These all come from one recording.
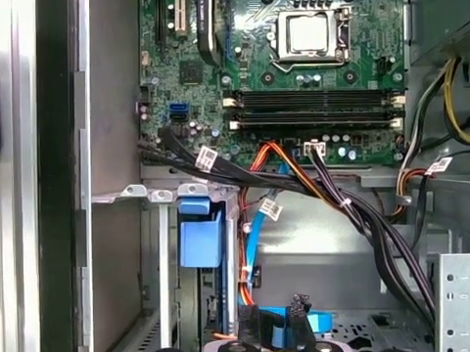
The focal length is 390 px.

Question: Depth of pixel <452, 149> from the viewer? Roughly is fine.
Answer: The depth is 35 cm.

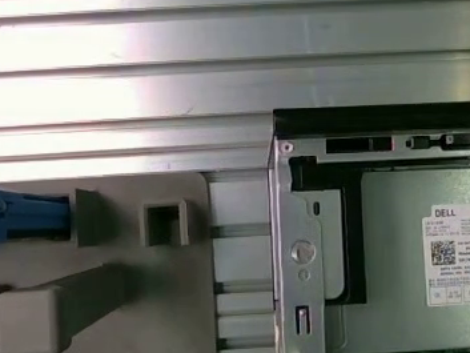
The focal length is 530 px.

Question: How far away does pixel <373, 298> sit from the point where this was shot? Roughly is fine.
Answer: It's about 21 cm away.

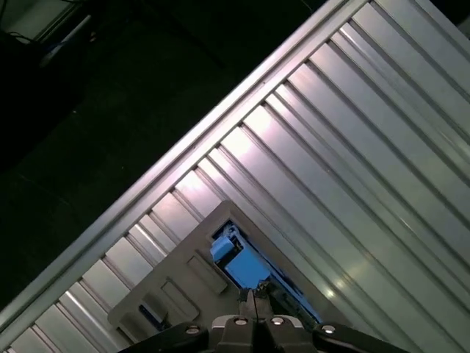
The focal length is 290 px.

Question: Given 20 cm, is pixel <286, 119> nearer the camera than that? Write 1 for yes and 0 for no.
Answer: 0

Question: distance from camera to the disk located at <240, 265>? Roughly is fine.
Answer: About 21 cm from the camera.

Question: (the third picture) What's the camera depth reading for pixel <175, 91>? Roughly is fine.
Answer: Roughly 117 cm from the viewpoint.

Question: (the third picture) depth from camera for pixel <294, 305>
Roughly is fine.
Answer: 21 cm, roughly.

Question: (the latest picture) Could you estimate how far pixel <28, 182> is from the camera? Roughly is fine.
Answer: It's about 115 cm away.

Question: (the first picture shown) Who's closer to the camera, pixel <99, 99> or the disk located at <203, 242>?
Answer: The disk located at <203, 242> is nearer the lens.

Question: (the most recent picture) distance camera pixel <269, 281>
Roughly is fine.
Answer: I'd estimate 21 cm.

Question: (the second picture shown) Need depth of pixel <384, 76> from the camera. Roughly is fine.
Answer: Approximately 38 cm.

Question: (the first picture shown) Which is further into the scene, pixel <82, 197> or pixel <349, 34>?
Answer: That's pixel <349, 34>.

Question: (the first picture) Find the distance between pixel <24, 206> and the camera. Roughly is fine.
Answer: Pixel <24, 206> sits about 40 cm away.

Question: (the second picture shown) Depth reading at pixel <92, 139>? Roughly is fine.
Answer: It's 39 cm away.

